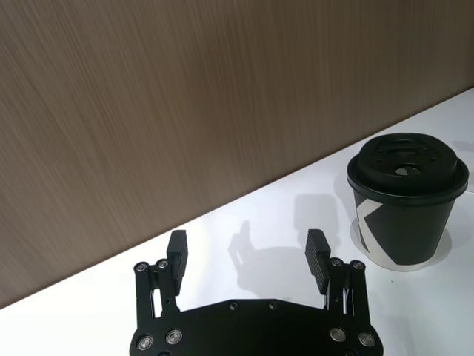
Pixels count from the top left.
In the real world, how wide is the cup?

~0.089 metres

